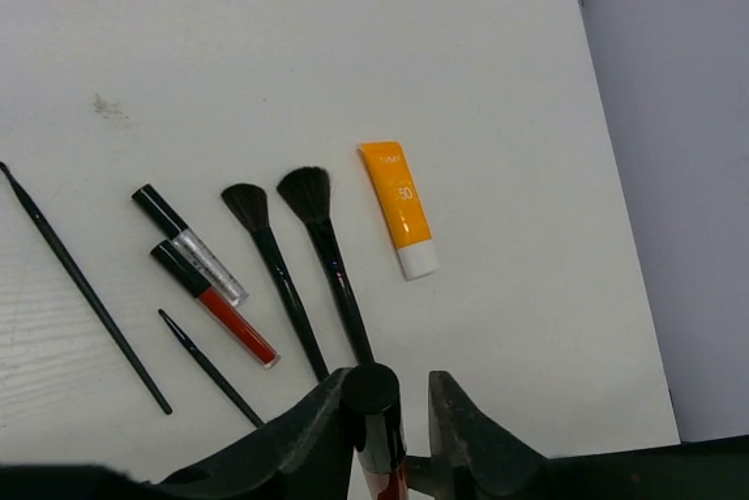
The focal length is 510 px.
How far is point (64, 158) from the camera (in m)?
0.286
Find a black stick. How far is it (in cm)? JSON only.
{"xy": [50, 235], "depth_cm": 27.5}
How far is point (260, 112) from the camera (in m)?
0.367
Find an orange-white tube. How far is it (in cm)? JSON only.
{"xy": [384, 157], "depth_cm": 41.7}
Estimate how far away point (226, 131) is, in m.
0.349
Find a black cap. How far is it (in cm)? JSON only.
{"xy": [158, 209], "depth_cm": 30.4}
